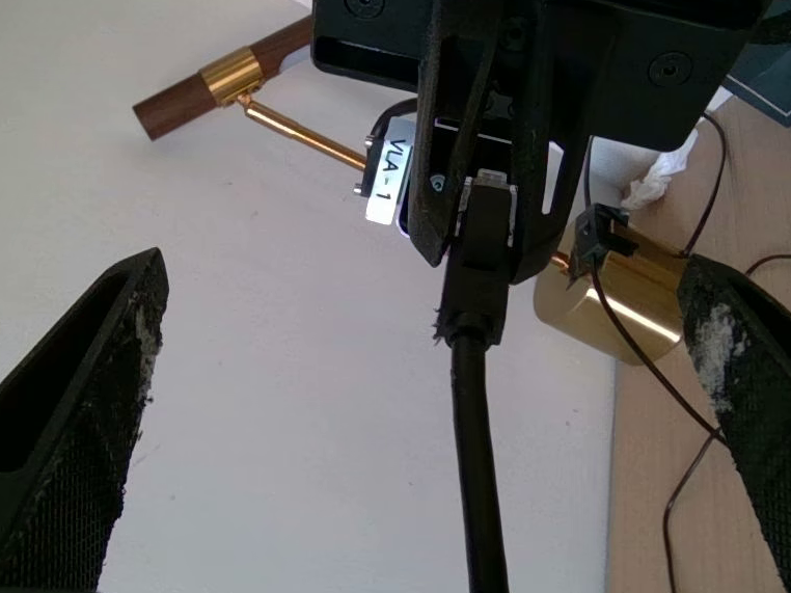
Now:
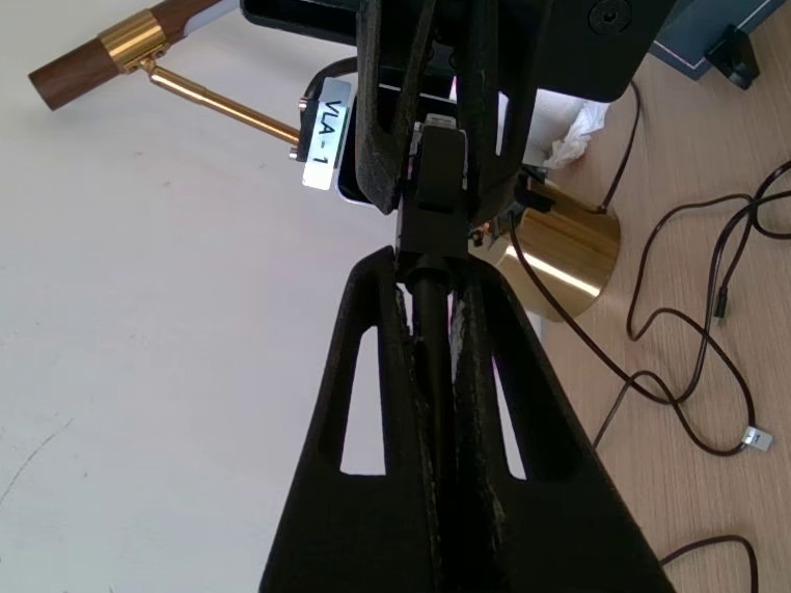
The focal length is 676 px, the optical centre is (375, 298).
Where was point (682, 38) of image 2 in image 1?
[776, 85]
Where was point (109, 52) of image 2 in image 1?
[209, 86]
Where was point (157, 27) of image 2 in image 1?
[255, 63]
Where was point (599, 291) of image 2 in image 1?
[679, 337]
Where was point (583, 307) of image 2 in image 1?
[663, 352]
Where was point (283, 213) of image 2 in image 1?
[364, 245]
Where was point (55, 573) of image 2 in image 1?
[142, 590]
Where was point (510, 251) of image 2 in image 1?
[591, 293]
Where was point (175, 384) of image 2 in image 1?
[258, 410]
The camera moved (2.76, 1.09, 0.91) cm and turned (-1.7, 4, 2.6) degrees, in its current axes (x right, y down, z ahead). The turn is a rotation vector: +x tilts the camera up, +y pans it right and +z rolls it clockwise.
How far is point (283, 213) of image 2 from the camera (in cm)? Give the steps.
Same point in image 1: (364, 245)
Lens distortion: small
Without the rotation = (364, 245) rotated by (1.7, -4, -2.6) degrees = (314, 226)
Shift in x = 314 - 283 = 31 px
Pixels from centre = 314 - 375 = -61 px
Depth = (focal length × move right - pixels from centre × move ahead) / shift = (676 × 2.76 - (-61) × 0.91) / 31 = (1865.76 - (-55.51)) / 31 = 1921.27 / 31 = 62.0 cm
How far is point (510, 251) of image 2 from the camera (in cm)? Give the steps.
Same point in image 1: (591, 293)
Lens distortion: small
Without the rotation = (591, 293) rotated by (1.7, -4, -2.6) degrees = (539, 265)
Shift in x = 539 - 510 = 29 px
Pixels from centre = 539 - 375 = 164 px
Depth = (focal length × move right - pixels from centre × move ahead) / shift = (676 × 2.76 - 164 × 0.91) / 29 = (1865.76 - 149.24) / 29 = 1716.52 / 29 = 59.2 cm
